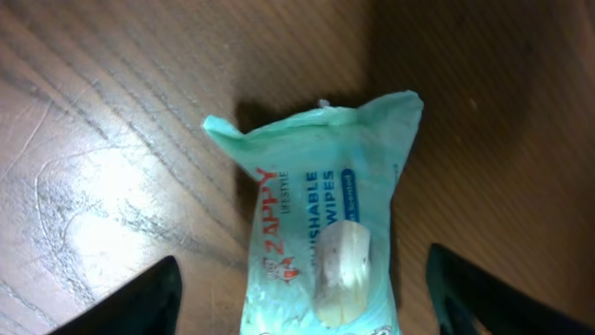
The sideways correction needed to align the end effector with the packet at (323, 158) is 1 cm right.
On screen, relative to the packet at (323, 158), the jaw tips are lower.
